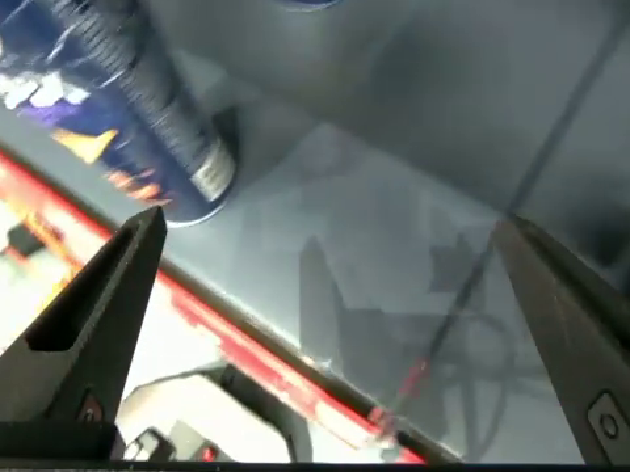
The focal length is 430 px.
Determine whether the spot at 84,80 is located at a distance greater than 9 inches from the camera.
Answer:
No
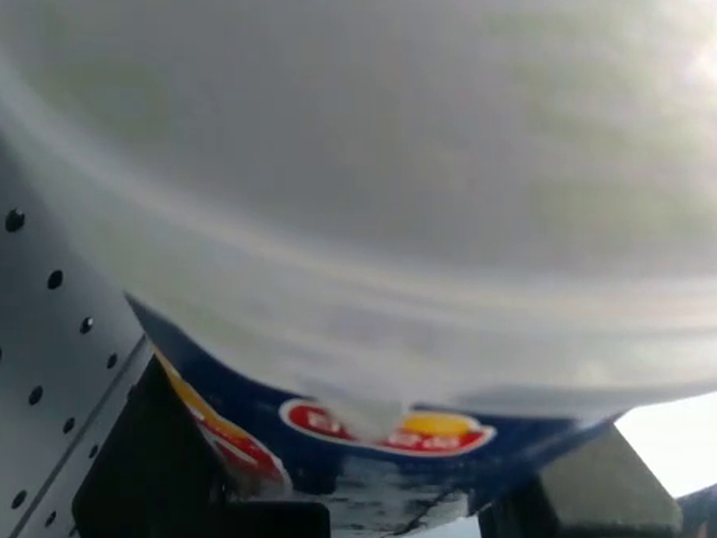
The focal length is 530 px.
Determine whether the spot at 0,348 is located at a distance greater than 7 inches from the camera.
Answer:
No
